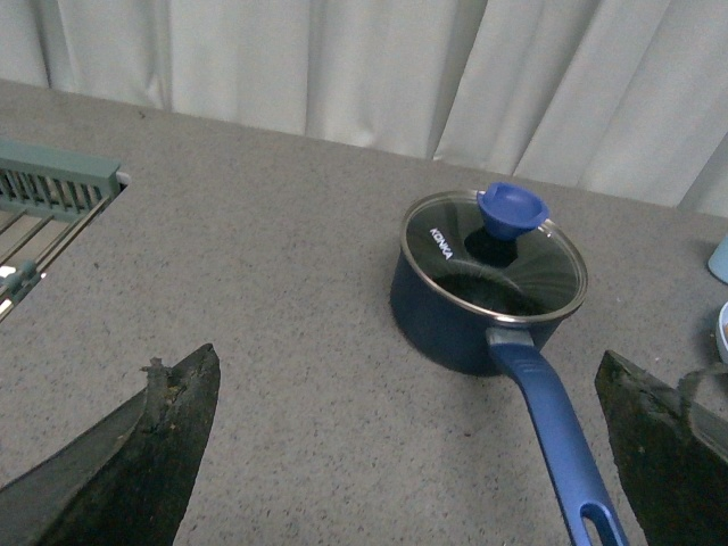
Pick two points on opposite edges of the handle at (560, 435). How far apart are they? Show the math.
Actual size: about 2.7 cm
Edges: (539, 445), (580, 427)
Size in pixels = sqrt((580 - 539)^2 + (445 - 427)^2) = 45 px
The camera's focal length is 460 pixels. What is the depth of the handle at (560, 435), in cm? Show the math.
Depth = focal length * actual size / size in pixels = 460 * 2.7 / 45 = 27.6 cm
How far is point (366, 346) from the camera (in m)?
0.409
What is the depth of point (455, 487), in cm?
32.9
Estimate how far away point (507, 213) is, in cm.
36.8
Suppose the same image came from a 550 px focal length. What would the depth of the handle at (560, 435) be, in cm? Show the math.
Depth = focal length * actual size / size in pixels = 550 * 2.7 / 45 = 33.0 cm
